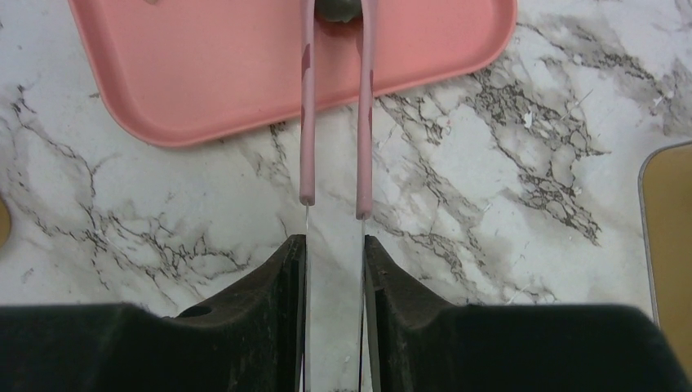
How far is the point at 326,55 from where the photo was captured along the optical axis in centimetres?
19.2

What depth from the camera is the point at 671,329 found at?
22.3 cm

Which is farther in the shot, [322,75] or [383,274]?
[322,75]

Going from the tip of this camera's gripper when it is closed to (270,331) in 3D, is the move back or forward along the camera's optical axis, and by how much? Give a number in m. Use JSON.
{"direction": "back", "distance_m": 0.073}

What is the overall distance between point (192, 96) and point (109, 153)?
5.4 centimetres

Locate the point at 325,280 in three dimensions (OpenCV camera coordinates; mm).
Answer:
(-13, 48, 207)

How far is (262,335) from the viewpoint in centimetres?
6.9

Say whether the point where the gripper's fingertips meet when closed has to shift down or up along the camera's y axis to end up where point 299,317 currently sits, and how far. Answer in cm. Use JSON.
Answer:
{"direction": "down", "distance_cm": 2.1}

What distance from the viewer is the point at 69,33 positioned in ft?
0.593

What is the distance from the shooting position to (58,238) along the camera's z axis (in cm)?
18.9

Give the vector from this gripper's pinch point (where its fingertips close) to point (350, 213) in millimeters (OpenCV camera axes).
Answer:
(7, -10, 55)

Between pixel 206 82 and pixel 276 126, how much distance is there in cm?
4.3

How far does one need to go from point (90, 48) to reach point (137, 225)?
0.301ft

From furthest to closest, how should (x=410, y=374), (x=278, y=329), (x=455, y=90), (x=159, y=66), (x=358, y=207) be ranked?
(x=455, y=90), (x=159, y=66), (x=358, y=207), (x=278, y=329), (x=410, y=374)

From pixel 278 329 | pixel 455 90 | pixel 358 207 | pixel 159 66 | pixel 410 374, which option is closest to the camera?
pixel 410 374

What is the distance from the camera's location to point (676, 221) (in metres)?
0.204

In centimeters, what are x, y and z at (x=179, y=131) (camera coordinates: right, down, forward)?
(-9.0, -3.5, 18.8)

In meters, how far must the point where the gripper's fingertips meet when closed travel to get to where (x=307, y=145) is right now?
0.042

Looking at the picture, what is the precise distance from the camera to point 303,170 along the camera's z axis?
14.7 cm

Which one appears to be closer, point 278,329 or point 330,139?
point 278,329

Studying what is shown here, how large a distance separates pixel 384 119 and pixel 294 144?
53 mm

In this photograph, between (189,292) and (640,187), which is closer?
(189,292)

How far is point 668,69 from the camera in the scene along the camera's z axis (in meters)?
0.217

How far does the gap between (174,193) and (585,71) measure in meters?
0.250

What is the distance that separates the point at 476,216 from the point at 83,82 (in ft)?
0.750

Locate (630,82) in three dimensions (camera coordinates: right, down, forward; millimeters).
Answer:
(173, -71, 215)

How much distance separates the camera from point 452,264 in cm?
21.4
